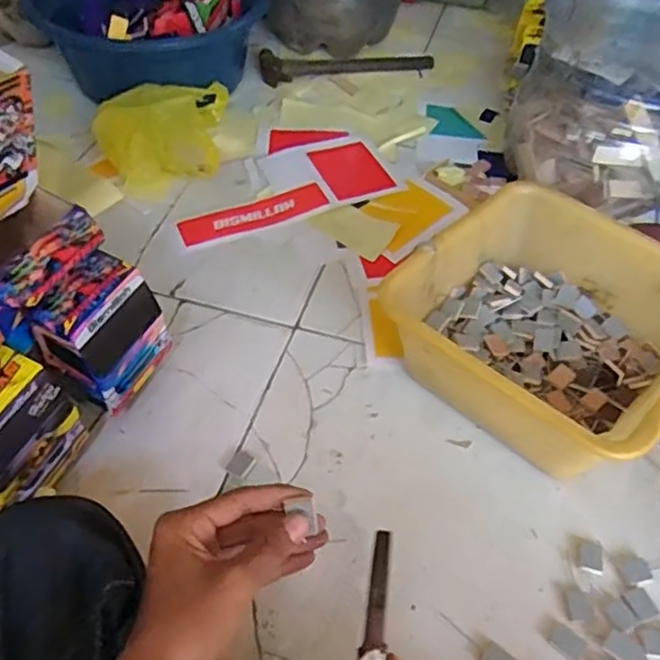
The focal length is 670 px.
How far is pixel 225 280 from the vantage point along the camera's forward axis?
0.793 metres

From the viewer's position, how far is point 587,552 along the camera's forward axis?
0.577 meters

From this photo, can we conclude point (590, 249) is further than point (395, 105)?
No

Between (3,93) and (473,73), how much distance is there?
816 millimetres

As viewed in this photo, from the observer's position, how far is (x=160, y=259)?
0.802 m

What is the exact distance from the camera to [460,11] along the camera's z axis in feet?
4.093

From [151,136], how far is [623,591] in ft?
2.389

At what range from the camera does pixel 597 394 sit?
67.6cm

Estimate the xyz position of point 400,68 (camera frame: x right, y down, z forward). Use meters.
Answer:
(0.120, -0.444, 1.127)

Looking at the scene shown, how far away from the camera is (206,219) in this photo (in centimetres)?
85.7

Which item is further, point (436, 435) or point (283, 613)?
point (436, 435)

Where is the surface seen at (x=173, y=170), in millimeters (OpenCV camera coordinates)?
(-206, -209, 875)

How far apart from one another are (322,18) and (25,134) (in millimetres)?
652

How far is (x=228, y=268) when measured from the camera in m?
0.806

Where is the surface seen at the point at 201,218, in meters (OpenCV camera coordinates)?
(-0.166, -0.144, 0.858)

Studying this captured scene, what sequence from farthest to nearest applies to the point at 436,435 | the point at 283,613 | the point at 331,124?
the point at 331,124, the point at 436,435, the point at 283,613

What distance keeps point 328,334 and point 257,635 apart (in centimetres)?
32.0

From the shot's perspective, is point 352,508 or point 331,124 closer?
point 352,508

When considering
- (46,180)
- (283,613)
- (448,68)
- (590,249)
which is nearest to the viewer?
(283,613)

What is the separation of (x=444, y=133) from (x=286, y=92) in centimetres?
26.4

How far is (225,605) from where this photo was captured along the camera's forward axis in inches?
14.83

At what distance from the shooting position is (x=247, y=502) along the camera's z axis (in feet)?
1.408

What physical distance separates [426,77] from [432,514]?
2.551ft
